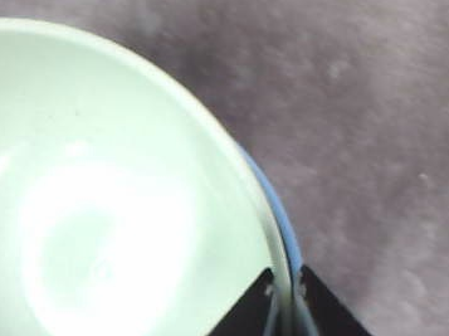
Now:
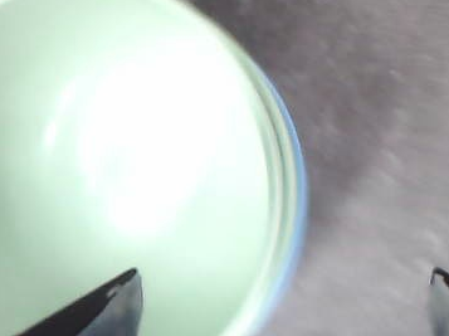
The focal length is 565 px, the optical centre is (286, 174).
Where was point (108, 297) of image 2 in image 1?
on the gripper
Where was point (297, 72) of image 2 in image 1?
[304, 166]
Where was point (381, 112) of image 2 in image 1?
[406, 225]
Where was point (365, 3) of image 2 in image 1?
[392, 88]
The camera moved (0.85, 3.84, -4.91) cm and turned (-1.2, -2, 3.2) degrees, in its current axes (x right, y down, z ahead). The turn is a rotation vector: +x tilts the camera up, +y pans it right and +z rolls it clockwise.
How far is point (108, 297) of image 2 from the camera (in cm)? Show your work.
Match in image 1: it moves with the camera, so can't triangulate
Estimated depth ~ 11.2 cm
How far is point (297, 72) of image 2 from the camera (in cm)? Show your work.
Match in image 1: (304, 166)
Lens distortion: small
Without the rotation = (304, 166) rotated by (1.2, 2, -3.2) degrees = (323, 153)
Disparity in y = 153 - 72 = 81 px
Pixels from centre = 153 - 174 = -21 px
Depth = (focal length * move down - pixels from centre * move ahead) / disparity = (565 * 3.84 - (-21) * (-4.91)) / 81 = (2169.6 - 103.11) / 81 = 2066.49 / 81 = 25.5 cm
